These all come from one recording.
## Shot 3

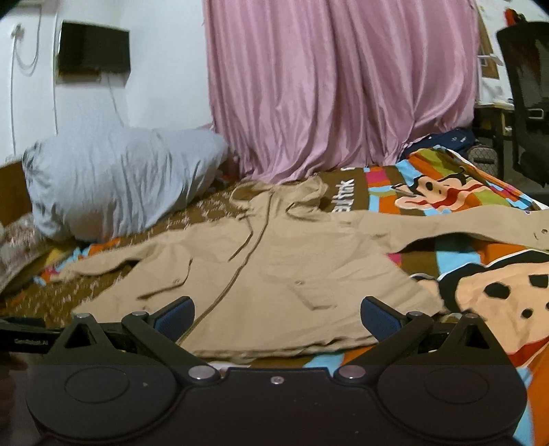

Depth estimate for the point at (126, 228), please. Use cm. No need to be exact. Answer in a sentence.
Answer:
Seen from the camera, the point at (126, 228) lies at a depth of 86 centimetres.
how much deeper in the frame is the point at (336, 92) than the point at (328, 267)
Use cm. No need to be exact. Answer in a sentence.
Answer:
Seen from the camera, the point at (336, 92) lies further off than the point at (328, 267) by about 72 centimetres.
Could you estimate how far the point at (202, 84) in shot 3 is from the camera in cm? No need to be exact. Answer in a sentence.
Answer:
The camera is separated from the point at (202, 84) in shot 3 by 144 centimetres.
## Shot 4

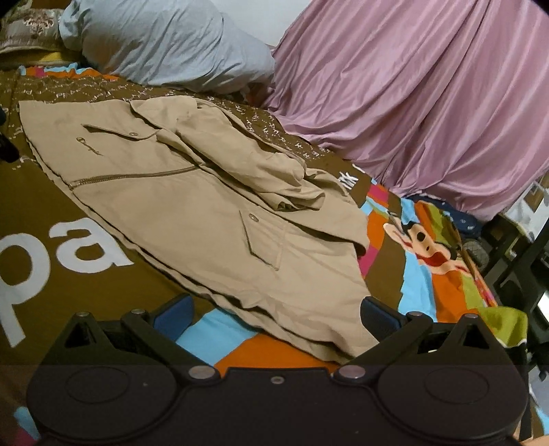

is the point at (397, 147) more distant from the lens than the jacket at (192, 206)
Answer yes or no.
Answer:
Yes
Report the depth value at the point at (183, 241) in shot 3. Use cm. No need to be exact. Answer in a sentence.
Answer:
As far as I can tell, the point at (183, 241) in shot 3 is 67 centimetres from the camera.
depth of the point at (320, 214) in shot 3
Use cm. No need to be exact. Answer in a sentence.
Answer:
From where the picture was taken, the point at (320, 214) in shot 3 is about 67 centimetres away.
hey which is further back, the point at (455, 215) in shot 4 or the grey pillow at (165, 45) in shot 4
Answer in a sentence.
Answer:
Between the point at (455, 215) in shot 4 and the grey pillow at (165, 45) in shot 4, the greater distance from the camera belongs to the point at (455, 215) in shot 4.
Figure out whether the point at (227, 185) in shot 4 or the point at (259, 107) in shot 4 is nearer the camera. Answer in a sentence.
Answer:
Weighing the point at (259, 107) in shot 4 against the point at (227, 185) in shot 4 for camera distance, the nearer is the point at (227, 185) in shot 4.
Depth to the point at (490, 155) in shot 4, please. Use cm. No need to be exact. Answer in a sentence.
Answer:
Looking through the camera, the point at (490, 155) in shot 4 is about 99 centimetres away.
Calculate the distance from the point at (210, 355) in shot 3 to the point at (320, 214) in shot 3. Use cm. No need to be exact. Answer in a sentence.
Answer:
A straight line from the point at (210, 355) in shot 3 to the point at (320, 214) in shot 3 would be 49 centimetres long.
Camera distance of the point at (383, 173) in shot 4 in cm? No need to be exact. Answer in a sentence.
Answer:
The distance from the camera to the point at (383, 173) in shot 4 comes out to 123 centimetres.
